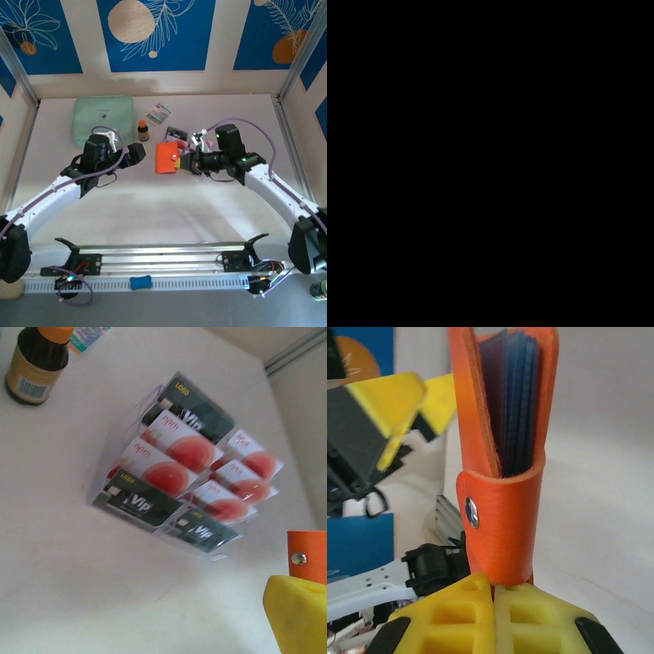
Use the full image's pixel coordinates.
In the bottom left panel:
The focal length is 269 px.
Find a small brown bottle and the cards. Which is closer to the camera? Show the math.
Small brown bottle: pixel (39, 364), depth: about 22.6 cm
Cards: pixel (185, 474), depth: about 28.5 cm
Comparison: 22.6 < 28.5
Closer to the camera: small brown bottle
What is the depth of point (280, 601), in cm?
8.4
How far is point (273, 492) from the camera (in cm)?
32.3
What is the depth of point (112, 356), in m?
0.372
